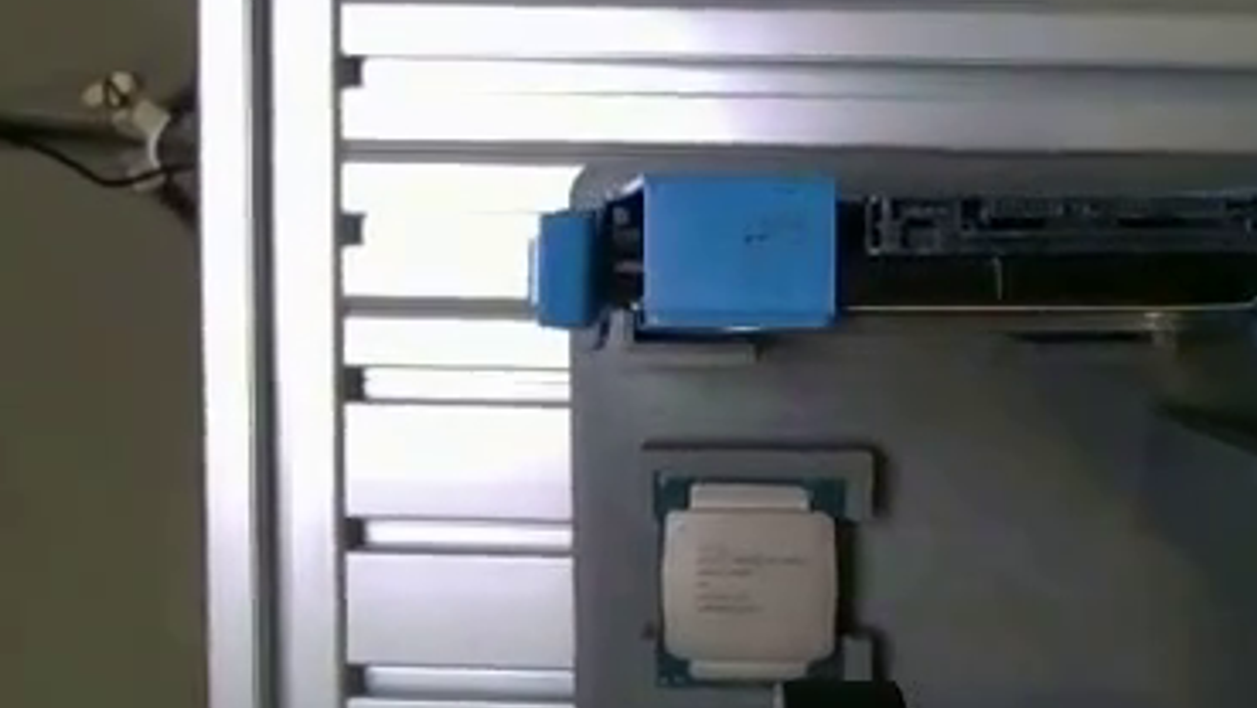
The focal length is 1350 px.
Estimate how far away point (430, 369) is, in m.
0.341
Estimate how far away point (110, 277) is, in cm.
112.9
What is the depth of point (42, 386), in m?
1.141
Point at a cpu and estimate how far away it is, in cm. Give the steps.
Position in the image: (751, 576)
Edges: (749, 485), (749, 682)
Size in the image = 682 - 485 = 197 px
Real size ≈ 4.7 cm
Depth = focal length · real size / size in the image = 1350 · 4.7 / 197 = 32.2 cm
